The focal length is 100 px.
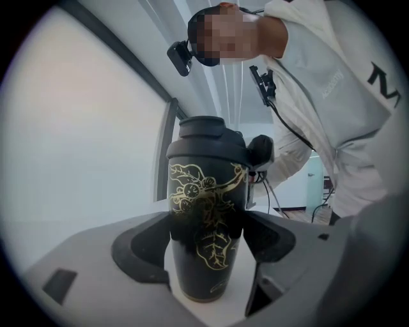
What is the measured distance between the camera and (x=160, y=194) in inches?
33.42

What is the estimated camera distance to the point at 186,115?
1.378 metres

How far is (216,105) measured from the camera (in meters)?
1.471

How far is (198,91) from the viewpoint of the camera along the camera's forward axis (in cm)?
104.2

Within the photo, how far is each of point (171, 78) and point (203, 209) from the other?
1.186 metres

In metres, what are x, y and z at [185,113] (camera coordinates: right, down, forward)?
(-0.334, -0.801, 1.429)

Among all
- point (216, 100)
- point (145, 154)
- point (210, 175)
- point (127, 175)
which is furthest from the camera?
point (216, 100)

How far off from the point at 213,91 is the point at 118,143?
1296 millimetres

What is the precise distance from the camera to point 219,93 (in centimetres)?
120.8

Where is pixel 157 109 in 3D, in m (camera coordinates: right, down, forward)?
(-0.514, -0.586, 0.883)

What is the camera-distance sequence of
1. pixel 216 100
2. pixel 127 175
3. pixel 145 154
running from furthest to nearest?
pixel 216 100, pixel 145 154, pixel 127 175

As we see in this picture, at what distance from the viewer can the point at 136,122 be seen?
2.216 ft

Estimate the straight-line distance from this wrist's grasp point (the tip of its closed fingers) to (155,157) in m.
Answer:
0.940

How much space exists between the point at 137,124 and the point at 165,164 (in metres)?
0.446

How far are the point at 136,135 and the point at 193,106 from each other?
2.928ft

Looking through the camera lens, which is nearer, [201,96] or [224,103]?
[201,96]

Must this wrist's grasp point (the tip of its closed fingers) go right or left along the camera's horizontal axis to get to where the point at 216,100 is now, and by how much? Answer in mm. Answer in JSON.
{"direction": "right", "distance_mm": 172}

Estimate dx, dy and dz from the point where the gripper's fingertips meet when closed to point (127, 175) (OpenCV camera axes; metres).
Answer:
(-0.603, 0.041, 0.509)

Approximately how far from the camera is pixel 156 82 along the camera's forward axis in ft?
2.461

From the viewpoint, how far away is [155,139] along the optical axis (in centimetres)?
88.7

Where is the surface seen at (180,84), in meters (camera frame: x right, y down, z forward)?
(-0.272, -0.856, 0.849)

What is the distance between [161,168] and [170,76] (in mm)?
928

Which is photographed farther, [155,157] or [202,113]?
[202,113]

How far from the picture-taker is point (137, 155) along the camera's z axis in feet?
2.313

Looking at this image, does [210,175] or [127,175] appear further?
[127,175]

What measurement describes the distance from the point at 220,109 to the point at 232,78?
0.723 m

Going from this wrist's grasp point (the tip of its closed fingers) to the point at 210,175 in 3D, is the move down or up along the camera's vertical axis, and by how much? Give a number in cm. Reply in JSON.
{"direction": "up", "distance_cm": 4.4}
